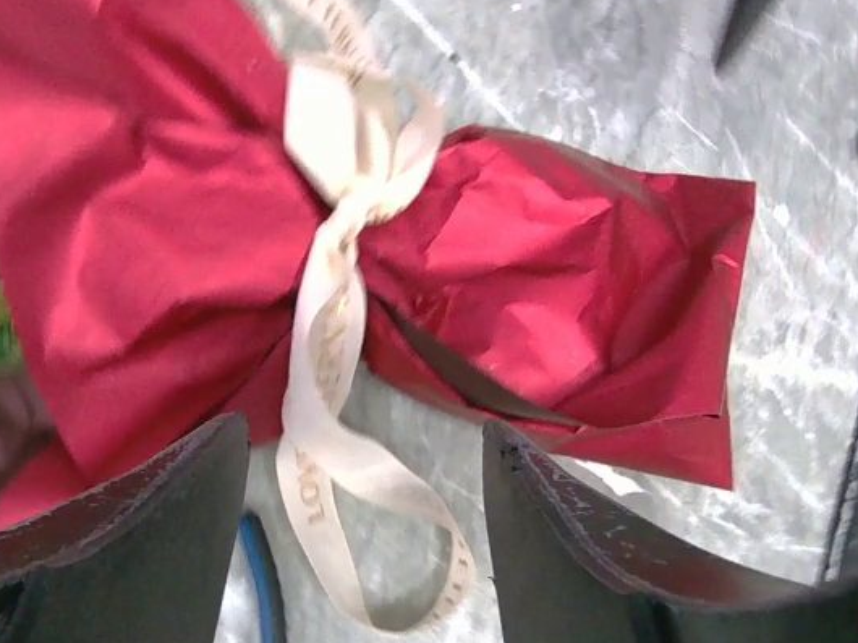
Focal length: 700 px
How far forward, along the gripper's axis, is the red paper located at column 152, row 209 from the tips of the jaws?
Approx. 114 mm
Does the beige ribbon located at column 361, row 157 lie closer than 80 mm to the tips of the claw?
No
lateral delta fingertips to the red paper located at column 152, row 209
Left by 80 mm
